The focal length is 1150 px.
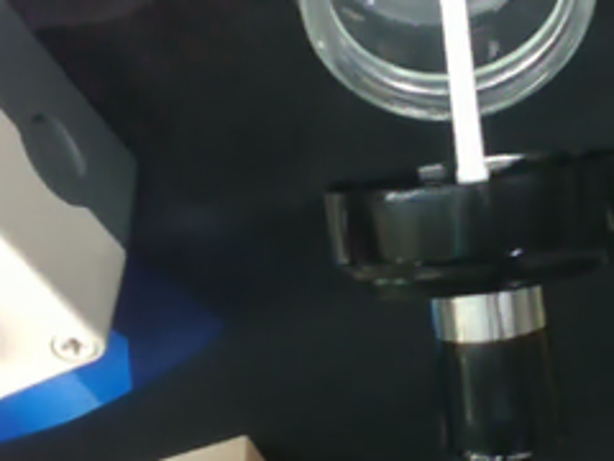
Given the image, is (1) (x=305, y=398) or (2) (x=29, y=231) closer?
(2) (x=29, y=231)

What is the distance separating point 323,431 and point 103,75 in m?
0.17

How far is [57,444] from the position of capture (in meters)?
0.46

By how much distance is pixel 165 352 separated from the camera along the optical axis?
42.8 cm

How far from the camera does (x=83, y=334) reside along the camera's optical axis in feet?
1.01

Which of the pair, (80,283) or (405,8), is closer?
(405,8)

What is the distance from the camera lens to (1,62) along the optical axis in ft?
1.05

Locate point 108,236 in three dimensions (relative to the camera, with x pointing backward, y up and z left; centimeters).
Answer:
(-33.5, -0.2, 5.5)

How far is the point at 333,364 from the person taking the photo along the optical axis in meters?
0.43

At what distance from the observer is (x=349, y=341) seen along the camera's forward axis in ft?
1.39

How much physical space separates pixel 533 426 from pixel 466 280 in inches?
1.61

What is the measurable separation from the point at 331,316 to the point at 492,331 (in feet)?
0.62

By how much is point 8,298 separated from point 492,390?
0.13 meters

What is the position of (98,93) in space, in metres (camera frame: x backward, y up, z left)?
(-0.357, 0.041, 0.062)

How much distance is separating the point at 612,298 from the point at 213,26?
175 millimetres

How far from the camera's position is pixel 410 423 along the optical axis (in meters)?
0.45

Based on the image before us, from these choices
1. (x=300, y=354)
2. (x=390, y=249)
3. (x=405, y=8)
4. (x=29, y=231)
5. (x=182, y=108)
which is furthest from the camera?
(x=300, y=354)

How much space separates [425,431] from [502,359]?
232mm

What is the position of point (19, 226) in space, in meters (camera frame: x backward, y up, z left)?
(-0.296, 0.001, 0.070)

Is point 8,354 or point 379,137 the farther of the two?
point 379,137

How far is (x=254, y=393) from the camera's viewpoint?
17.40 inches

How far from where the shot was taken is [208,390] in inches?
17.36

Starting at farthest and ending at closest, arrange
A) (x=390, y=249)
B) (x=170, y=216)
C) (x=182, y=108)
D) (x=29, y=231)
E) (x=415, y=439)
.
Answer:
(x=415, y=439) > (x=170, y=216) > (x=182, y=108) > (x=29, y=231) > (x=390, y=249)
